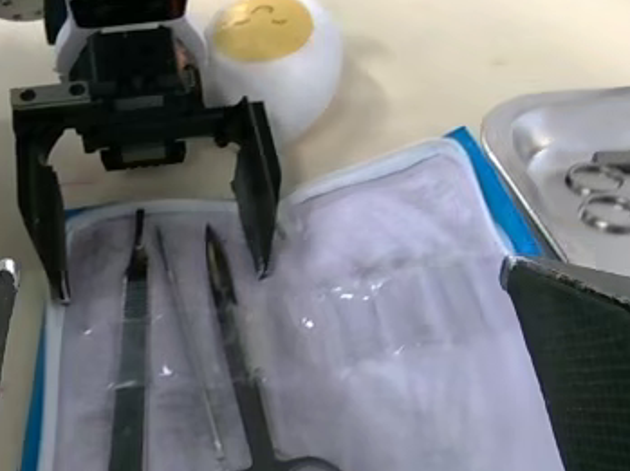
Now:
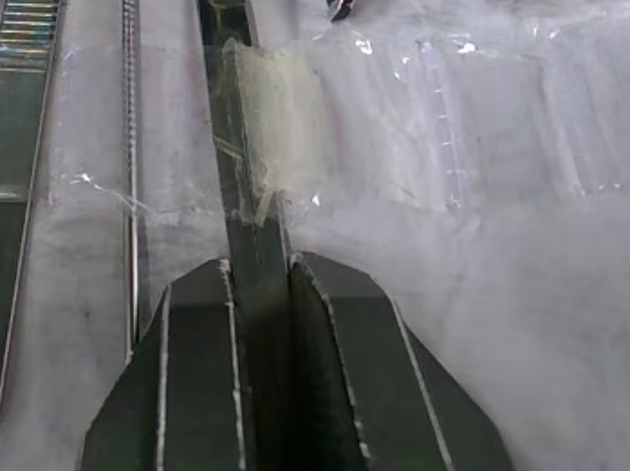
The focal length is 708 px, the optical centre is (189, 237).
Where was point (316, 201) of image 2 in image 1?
[276, 370]
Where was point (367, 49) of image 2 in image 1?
[294, 300]
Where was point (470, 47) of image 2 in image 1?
[343, 295]
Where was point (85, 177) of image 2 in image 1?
[169, 372]
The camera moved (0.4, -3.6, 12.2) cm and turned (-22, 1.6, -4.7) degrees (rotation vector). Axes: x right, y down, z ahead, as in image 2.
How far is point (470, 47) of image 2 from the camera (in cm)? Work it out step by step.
Same point in image 1: (343, 295)
Lens distortion: small
Without the rotation = (343, 295) rotated by (22, -1.6, 4.7) degrees = (334, 29)
Parallax in x = 334 - 470 = -136 px
Pixels from centre = 334 - 189 = 145 px
Depth = (focal length × move right - pixels from centre × move ahead) / parallax = (708 × 0.4 - 145 × 12.2) / (-136) = (283.2 - 1769) / (-136) = -1485.8 / (-136) = 10.9 cm
